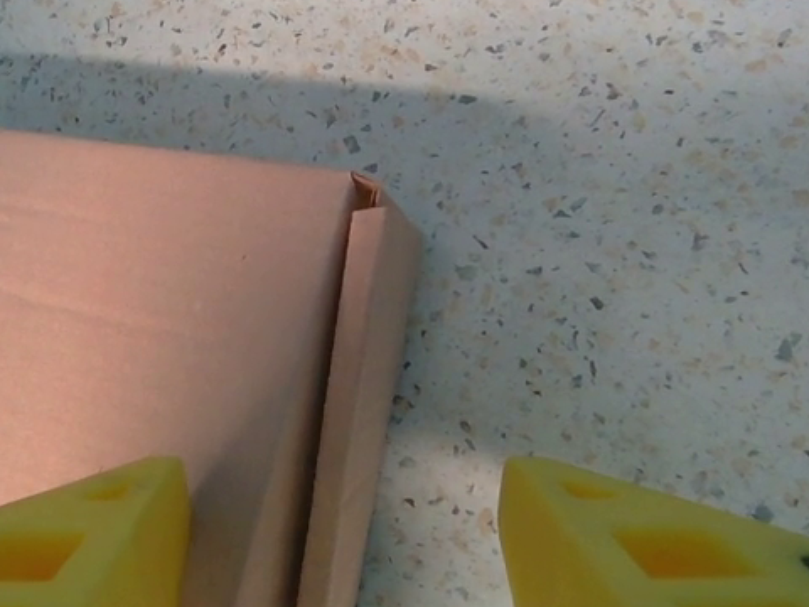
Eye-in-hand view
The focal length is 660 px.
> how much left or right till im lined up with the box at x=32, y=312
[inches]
left by 2 inches
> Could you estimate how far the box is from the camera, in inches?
~5 inches
